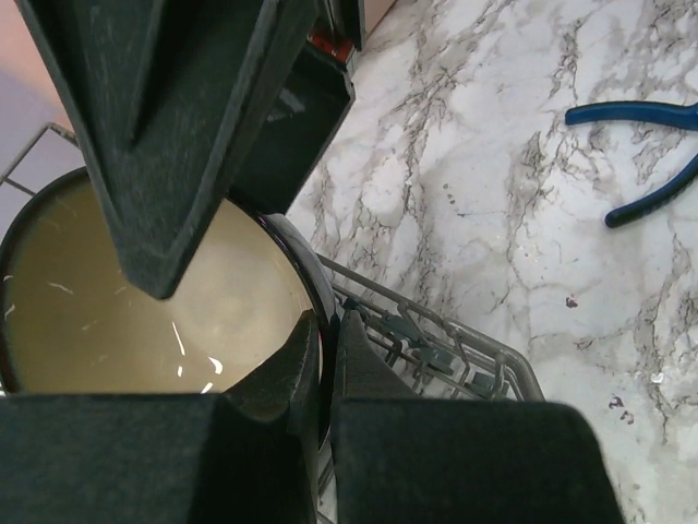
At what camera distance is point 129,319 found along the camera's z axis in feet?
0.556

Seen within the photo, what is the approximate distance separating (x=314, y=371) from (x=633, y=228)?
0.350 m

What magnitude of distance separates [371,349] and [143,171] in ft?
0.221

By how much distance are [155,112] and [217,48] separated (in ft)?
0.064

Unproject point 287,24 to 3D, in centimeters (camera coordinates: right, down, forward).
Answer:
(-1.2, -4.6, 8.1)

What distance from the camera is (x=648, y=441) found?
29.4 cm

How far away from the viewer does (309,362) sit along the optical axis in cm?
9.8

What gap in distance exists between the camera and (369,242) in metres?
0.420

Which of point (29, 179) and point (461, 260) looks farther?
point (29, 179)

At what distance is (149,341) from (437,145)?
349 mm

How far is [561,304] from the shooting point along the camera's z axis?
34.5 cm

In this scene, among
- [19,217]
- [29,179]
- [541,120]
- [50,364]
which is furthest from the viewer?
[29,179]

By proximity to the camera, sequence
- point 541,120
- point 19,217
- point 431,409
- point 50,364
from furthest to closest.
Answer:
1. point 541,120
2. point 50,364
3. point 19,217
4. point 431,409

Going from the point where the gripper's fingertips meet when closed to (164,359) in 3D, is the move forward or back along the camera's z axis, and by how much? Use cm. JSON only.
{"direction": "forward", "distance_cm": 2.5}

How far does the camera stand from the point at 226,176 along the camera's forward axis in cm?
9.5

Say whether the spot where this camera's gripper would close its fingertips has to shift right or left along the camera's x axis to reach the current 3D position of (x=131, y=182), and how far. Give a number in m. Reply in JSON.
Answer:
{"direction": "left", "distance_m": 0.043}

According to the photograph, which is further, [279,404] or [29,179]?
[29,179]

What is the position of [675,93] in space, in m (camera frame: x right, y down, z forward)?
(0.289, -0.155, 0.378)

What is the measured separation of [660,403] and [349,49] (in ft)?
1.040

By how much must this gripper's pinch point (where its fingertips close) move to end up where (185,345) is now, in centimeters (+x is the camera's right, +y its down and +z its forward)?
(-6.2, 1.3, 2.7)

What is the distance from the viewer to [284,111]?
0.184 meters

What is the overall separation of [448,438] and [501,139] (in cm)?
43.1

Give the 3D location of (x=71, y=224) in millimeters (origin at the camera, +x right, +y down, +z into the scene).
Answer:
(-95, -14, 143)

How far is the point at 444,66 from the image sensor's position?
1.548 feet

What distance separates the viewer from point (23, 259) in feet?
0.464

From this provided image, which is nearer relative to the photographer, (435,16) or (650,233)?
(650,233)

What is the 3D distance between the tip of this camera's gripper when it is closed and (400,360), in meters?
0.227
